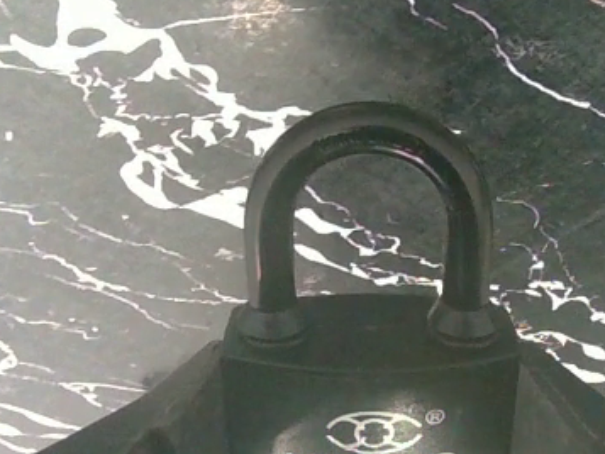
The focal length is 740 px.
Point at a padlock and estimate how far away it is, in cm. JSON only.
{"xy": [371, 375], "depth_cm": 12.6}
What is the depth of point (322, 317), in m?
0.14
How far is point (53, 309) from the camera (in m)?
0.26
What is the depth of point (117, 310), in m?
0.26
